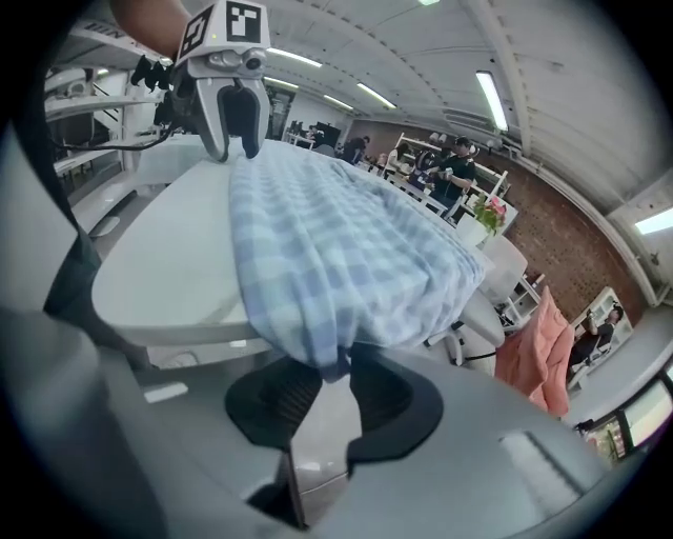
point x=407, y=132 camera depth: 3.96 m
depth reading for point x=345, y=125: 5.49 m
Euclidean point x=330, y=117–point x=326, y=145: 4.60 m
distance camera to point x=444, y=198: 1.84 m
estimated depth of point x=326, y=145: 2.53 m
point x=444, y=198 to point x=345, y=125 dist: 6.29 m
